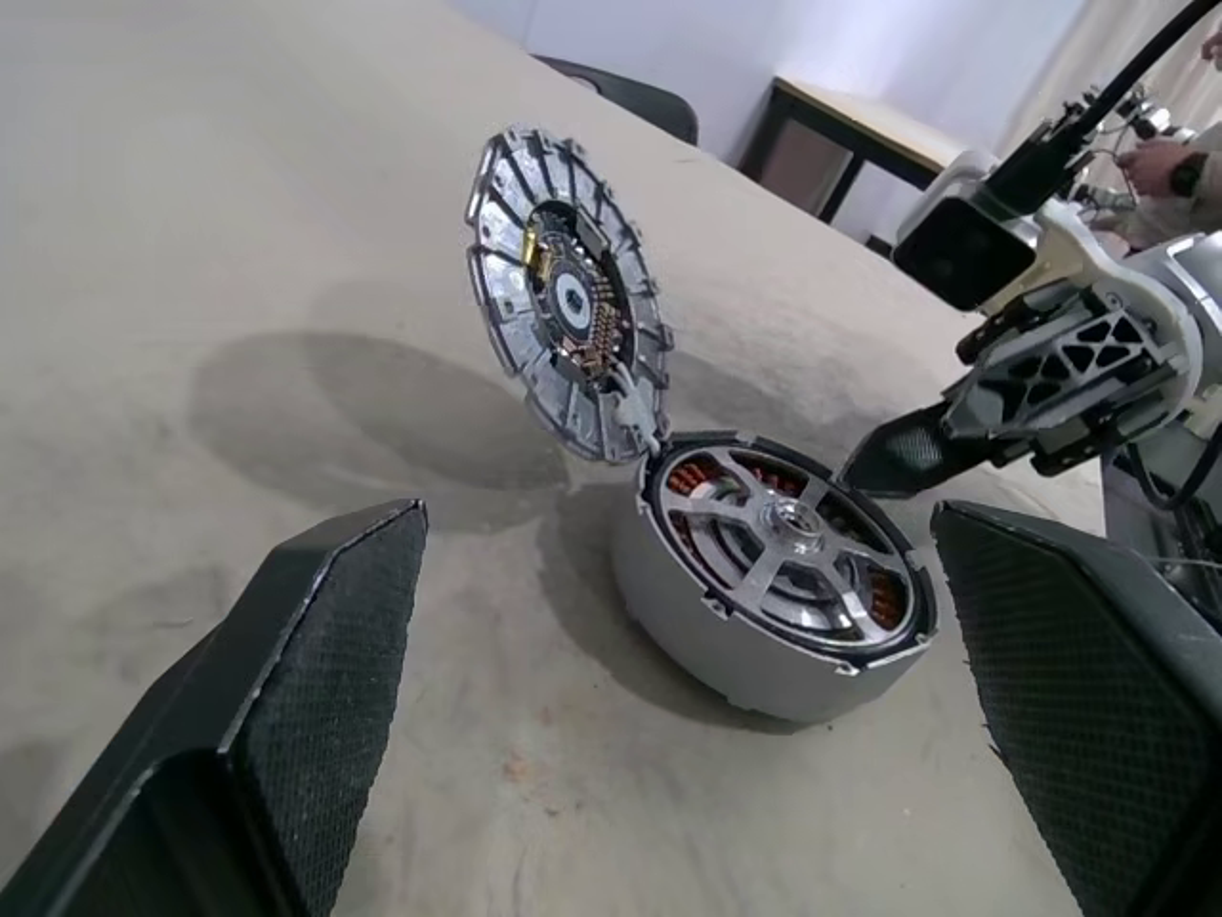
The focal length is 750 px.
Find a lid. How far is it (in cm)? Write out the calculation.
Position in the image: (566, 291)
Opposite edges: (515, 129), (619, 463)
Span in pixels = sqrt((619 - 515)^2 + (463 - 129)^2) = 350 px
Real span ≈ 8.6 cm
Depth = focal length * real span / span in pixels = 750 * 8.6 / 350 = 18.4 cm
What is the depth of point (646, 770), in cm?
16.6
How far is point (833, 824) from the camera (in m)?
0.173
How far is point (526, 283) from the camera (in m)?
0.179
